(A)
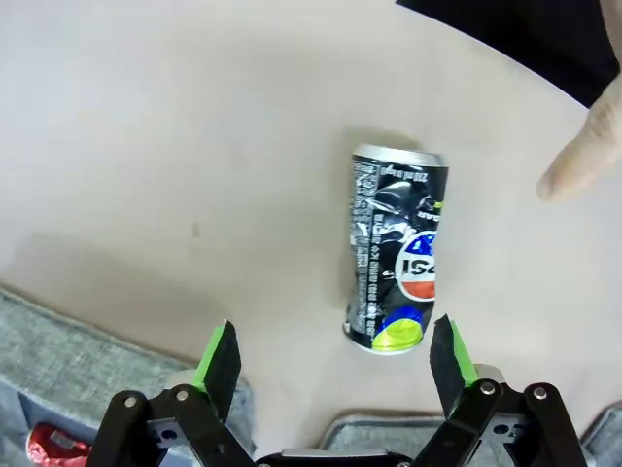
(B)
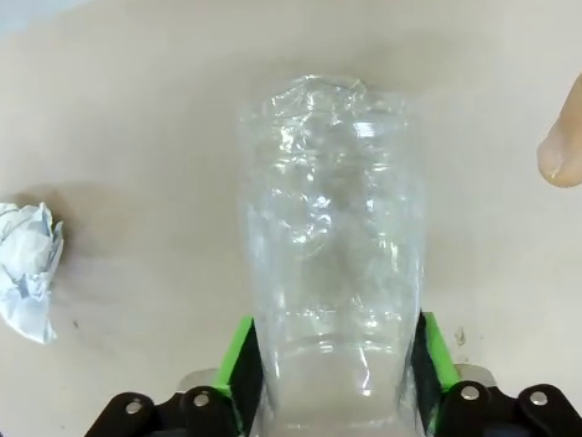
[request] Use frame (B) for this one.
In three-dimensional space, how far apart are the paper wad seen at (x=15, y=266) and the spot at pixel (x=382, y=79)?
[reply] about 160 millimetres
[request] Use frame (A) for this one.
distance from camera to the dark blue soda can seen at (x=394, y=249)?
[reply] about 171 millimetres
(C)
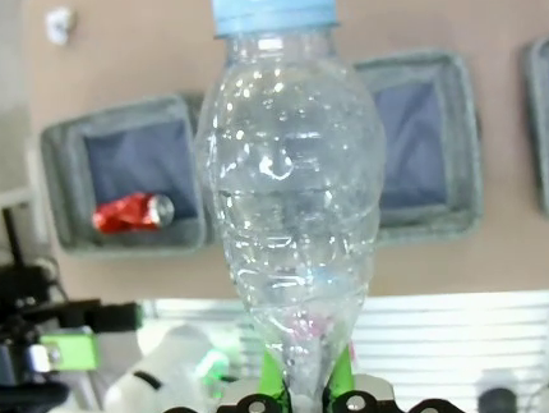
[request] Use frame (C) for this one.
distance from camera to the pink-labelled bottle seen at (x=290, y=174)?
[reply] about 98 millimetres
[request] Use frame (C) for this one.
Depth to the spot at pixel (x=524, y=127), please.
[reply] about 536 millimetres
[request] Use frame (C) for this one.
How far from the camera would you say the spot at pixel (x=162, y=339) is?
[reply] about 919 millimetres
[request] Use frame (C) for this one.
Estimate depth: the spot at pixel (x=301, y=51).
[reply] about 98 millimetres
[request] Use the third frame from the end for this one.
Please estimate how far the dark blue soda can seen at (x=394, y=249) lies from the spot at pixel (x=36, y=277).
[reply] about 265 millimetres
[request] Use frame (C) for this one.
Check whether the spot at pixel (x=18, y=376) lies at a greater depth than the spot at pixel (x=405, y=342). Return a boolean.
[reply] false
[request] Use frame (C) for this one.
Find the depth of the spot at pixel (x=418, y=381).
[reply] about 796 millimetres
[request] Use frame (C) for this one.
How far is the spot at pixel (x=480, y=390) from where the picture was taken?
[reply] about 762 millimetres
